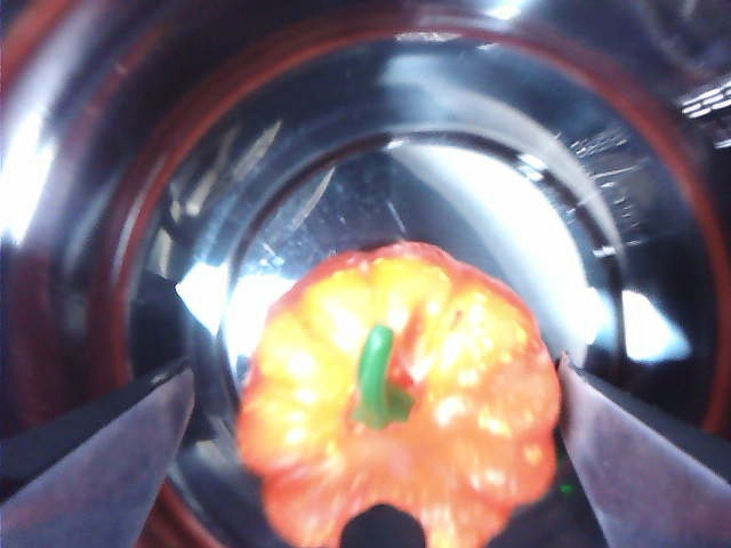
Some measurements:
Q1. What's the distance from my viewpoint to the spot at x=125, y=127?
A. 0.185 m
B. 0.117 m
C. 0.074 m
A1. B.

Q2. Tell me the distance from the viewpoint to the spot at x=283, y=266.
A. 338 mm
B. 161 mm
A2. B.

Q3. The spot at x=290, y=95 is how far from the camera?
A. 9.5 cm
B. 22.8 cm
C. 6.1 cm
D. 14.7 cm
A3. D.

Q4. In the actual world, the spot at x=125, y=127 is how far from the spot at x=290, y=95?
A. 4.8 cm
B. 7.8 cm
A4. A.

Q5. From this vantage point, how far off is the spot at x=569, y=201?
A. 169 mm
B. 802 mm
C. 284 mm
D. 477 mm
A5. A.

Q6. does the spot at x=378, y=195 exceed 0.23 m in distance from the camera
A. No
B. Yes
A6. A.

